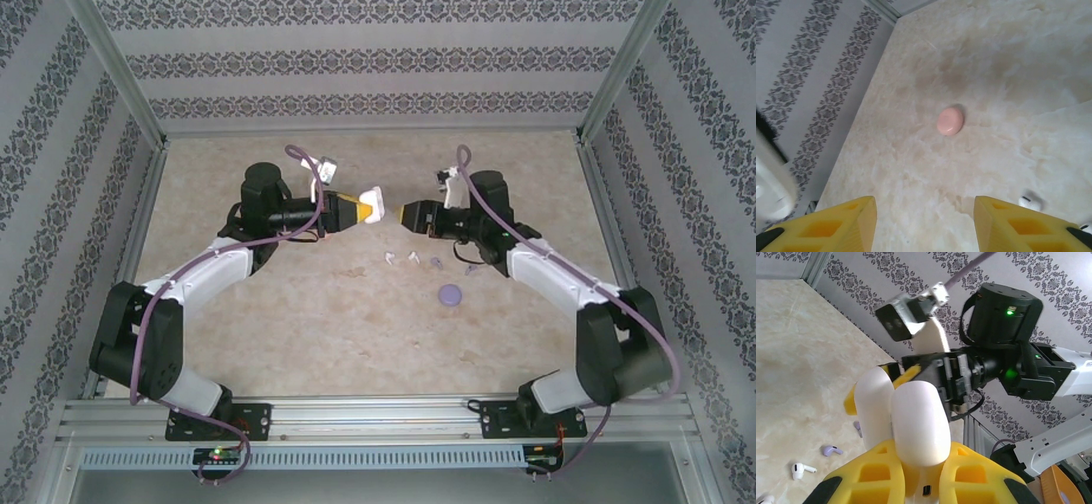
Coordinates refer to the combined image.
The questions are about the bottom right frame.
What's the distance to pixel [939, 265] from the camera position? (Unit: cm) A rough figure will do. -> 61
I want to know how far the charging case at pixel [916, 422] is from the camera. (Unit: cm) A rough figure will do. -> 7
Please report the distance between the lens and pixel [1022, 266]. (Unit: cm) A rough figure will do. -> 57
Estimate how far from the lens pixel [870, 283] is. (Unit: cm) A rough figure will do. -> 67
